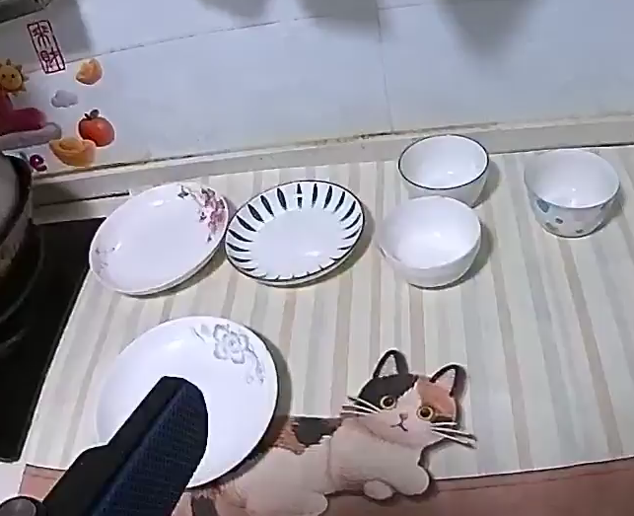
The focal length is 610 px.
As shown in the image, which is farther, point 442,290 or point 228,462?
point 442,290

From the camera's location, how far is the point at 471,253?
0.642 meters

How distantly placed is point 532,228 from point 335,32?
0.349 m

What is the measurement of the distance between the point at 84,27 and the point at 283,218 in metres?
0.386

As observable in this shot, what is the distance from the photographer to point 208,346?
0.678 metres

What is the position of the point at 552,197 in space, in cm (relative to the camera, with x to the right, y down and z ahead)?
(28.9, -7.3, 70.7)

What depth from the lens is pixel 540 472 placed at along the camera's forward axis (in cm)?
50.1

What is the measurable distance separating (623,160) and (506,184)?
175 mm

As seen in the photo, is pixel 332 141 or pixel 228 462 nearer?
pixel 228 462

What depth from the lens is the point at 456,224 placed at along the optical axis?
0.709m

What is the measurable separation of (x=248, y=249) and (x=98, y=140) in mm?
324

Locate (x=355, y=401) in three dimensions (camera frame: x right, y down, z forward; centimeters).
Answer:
(3.5, 14.5, 60.6)

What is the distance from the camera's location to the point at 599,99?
29.61 inches

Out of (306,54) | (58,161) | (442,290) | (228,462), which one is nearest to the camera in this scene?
(228,462)

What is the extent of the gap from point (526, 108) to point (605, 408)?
1.441 feet

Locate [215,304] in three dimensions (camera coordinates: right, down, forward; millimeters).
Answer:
(-125, 57, 736)

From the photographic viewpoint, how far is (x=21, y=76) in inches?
32.16

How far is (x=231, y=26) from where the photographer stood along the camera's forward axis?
0.738 meters

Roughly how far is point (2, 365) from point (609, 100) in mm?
902

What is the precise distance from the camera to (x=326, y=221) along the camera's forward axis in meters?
0.795

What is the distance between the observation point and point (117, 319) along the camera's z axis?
0.752 m

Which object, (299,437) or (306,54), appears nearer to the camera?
(299,437)

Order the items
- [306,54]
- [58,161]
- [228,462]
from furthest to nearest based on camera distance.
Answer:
[58,161]
[306,54]
[228,462]
